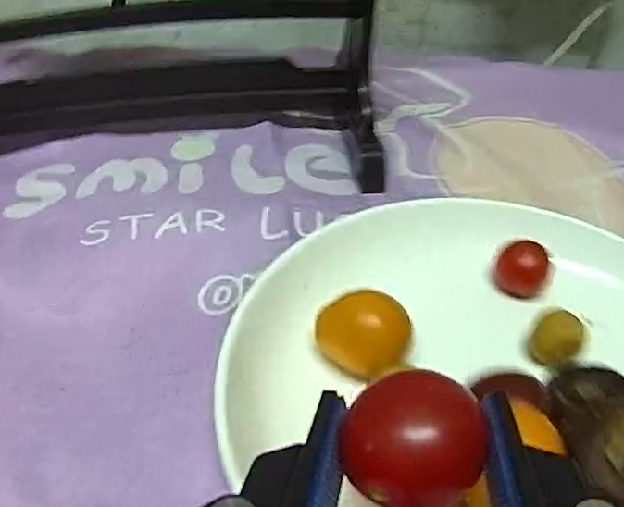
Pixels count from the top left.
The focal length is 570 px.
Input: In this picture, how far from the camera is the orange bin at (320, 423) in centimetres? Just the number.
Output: Not visible
